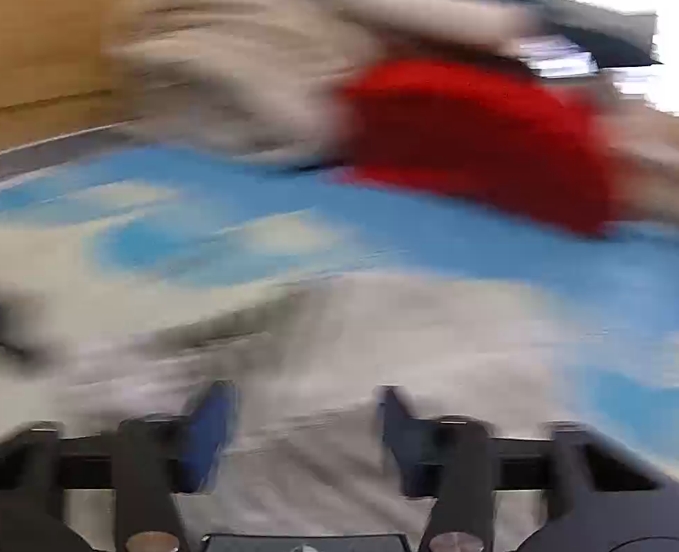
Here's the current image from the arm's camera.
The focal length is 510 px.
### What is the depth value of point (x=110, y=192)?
80.9 cm from the camera.

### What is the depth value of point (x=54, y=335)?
42.6 cm from the camera.

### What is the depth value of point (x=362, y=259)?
68.7 cm from the camera.

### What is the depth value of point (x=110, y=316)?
47.3 cm from the camera.

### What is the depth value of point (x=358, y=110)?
98.4 cm from the camera.

